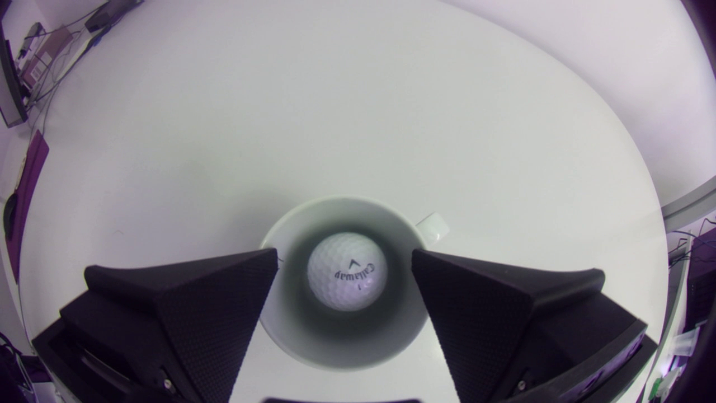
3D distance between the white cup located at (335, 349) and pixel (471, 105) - 28.2 centimeters
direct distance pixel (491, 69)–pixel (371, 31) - 18.0 centimeters
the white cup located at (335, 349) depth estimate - 10.7 centimeters
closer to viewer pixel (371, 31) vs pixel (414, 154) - pixel (414, 154)
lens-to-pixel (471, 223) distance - 21.7 centimeters
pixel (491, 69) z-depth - 29.6 centimeters
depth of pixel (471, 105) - 26.6 centimeters
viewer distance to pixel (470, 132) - 25.2 centimeters
